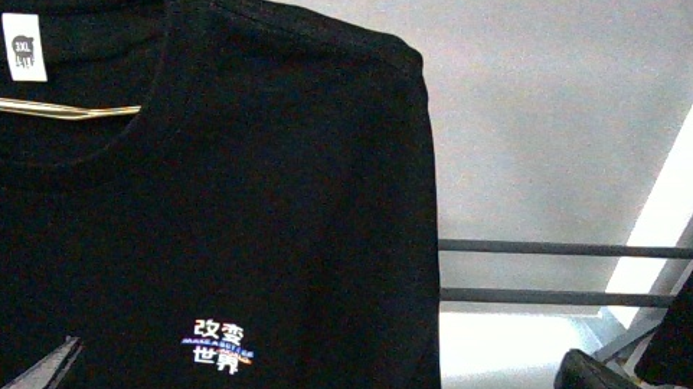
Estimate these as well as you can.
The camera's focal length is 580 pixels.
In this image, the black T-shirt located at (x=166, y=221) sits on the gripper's left.
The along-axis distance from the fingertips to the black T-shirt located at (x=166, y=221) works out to 208 millimetres.
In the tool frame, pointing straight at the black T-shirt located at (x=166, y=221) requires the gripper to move down.
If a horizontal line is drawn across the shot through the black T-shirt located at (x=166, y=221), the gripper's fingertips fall below it.
